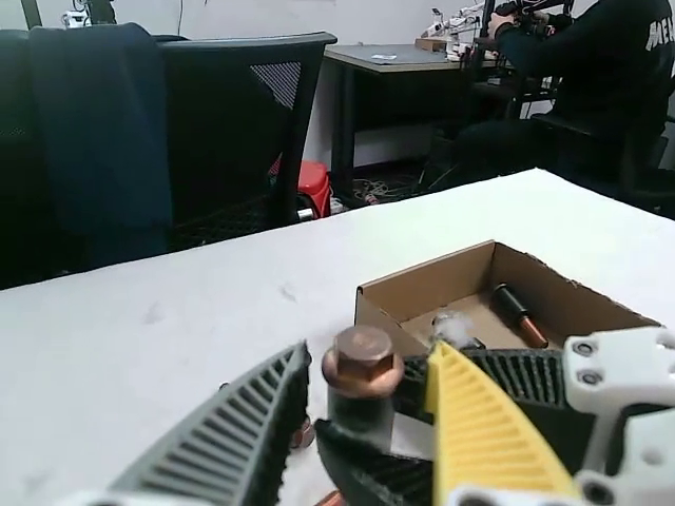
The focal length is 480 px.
From where the picture was taken, the held sleeve seen at <359, 409> is about 12 cm away.
From where the picture was taken, the surface at <478, 95> is about 238 cm away.
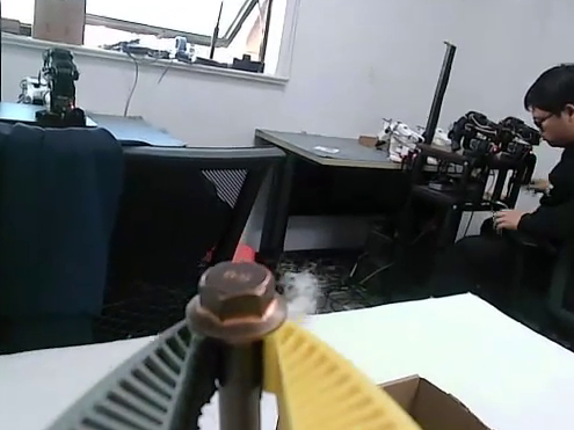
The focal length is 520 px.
From where the picture was taken, the copper hex-head bolt seen at <237, 301> is about 11 cm away.
From where the picture was taken, the surface at <183, 81> is about 251 cm away.
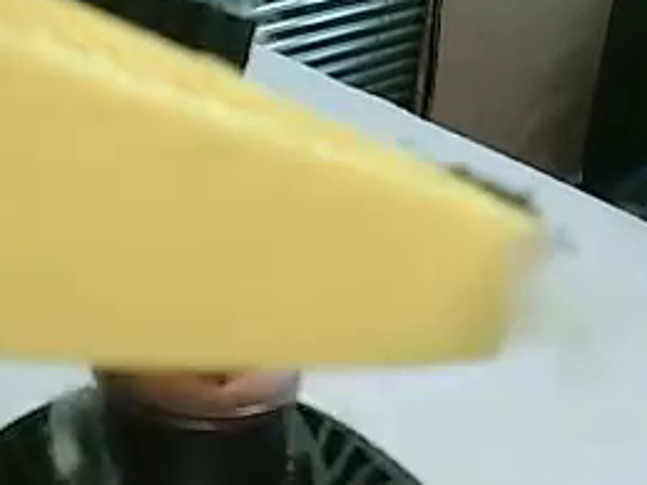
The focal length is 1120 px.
From where the picture was taken, the copper bolt seen at <190, 394> is about 11 cm away.
From where the picture was taken, the surface at <274, 11> is about 129 cm away.
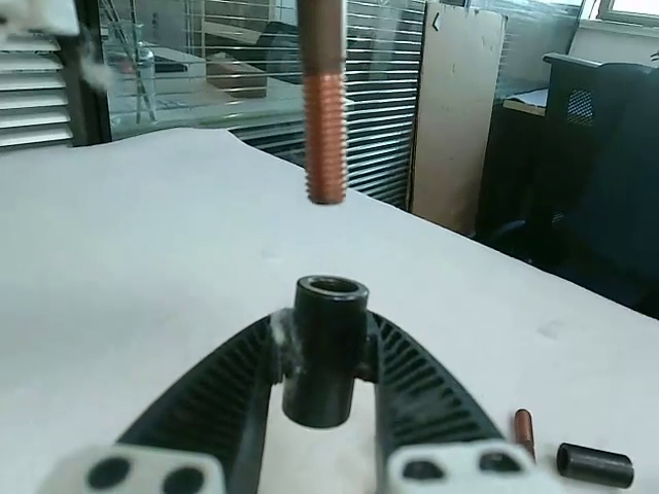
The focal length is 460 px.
From where the picture was taken, the black cylindrical sleeve seen at <331, 308> is about 11 cm away.
From where the picture was taken, the surface at <495, 46> is about 166 cm away.
